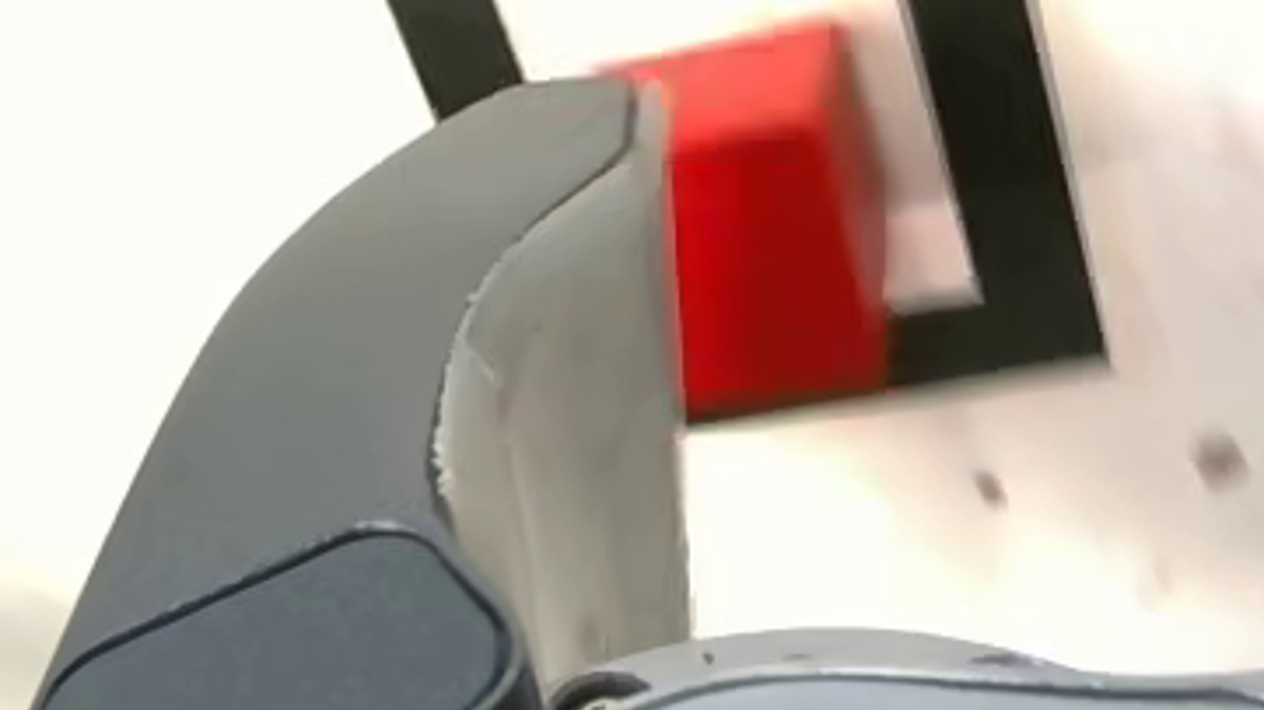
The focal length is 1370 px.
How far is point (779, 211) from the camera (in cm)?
18.1
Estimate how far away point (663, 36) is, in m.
0.215
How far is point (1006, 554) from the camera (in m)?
0.247
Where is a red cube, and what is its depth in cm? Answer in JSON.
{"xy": [765, 211], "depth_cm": 18.2}
